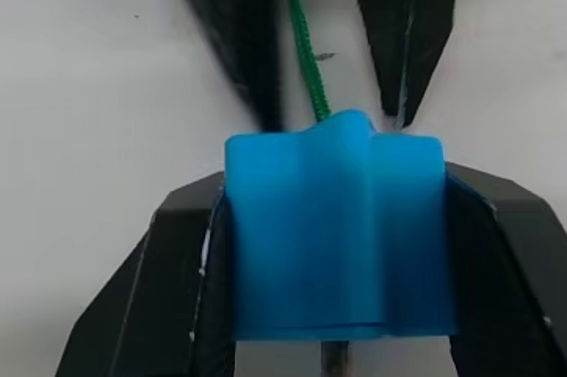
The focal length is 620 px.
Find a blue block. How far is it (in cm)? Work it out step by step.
Location: (339, 202)
Edges: (330, 117), (346, 339)
Apparent size = √((346 - 330)² + (339 - 117)²) = 223 px
Actual size ≈ 2.9 cm
Depth = focal length · actual size / apparent size = 620 · 2.9 / 223 = 8.1 cm
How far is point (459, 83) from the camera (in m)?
0.111
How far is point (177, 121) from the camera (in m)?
0.108
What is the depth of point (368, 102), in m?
0.110
